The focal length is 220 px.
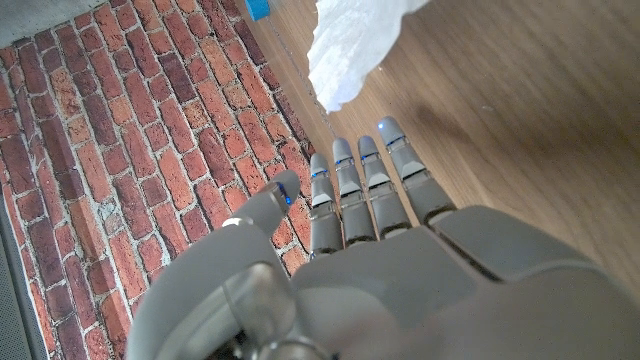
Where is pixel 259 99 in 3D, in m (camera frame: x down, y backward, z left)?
(-0.270, -0.712, 0.198)

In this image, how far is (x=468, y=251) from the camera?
62mm

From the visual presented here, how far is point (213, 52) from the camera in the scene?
0.74 metres

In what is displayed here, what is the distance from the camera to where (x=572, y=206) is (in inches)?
4.17

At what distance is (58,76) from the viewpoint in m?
0.71

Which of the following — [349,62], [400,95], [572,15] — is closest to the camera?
[572,15]

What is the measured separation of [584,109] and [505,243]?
7.2 centimetres

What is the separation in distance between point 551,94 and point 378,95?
0.14 meters

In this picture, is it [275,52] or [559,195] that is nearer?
[559,195]

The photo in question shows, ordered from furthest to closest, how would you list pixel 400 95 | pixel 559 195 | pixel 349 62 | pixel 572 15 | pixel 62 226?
1. pixel 62 226
2. pixel 400 95
3. pixel 349 62
4. pixel 559 195
5. pixel 572 15

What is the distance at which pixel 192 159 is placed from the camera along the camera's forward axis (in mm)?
670

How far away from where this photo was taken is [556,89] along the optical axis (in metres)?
0.09

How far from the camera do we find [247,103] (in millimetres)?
709

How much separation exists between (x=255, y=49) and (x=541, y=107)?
822 mm

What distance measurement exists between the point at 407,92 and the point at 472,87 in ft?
0.18

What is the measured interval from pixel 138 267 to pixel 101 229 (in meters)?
0.15

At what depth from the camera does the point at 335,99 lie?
0.15 meters

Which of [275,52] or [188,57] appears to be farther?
[188,57]

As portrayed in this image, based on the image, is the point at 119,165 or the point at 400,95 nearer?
the point at 400,95

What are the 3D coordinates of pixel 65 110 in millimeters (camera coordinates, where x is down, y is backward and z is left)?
(-231, -695, 801)

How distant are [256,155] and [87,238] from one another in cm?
51.4

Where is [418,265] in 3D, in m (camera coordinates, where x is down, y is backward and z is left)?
(0.019, -0.063, -0.028)

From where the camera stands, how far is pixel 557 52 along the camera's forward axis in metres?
0.09
